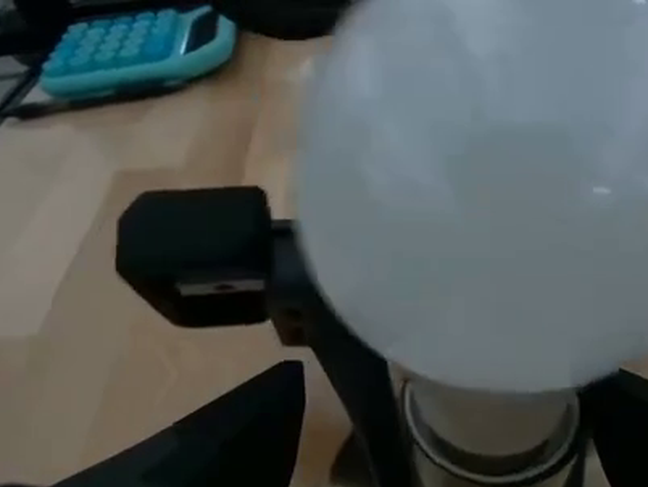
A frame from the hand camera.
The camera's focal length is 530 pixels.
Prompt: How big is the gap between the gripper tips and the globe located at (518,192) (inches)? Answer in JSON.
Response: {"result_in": 2}

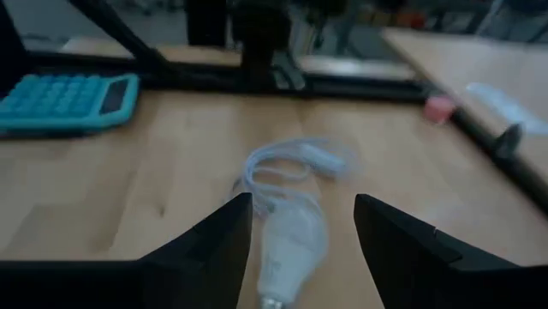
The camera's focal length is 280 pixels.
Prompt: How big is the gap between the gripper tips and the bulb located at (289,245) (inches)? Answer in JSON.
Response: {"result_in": 7}

